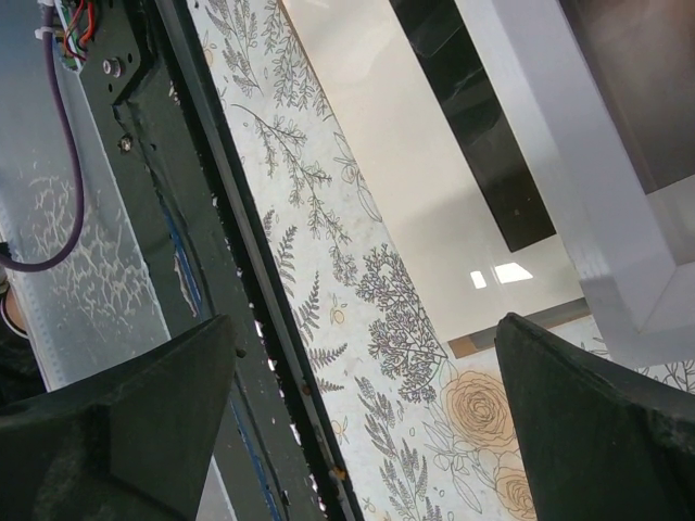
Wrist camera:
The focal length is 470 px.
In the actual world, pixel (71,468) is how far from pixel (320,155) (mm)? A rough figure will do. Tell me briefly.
roughly 195 mm
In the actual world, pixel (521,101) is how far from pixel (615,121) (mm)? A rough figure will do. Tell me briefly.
roughly 33 mm
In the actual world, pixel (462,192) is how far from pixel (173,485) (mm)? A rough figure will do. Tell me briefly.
roughly 148 mm
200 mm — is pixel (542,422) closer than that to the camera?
yes
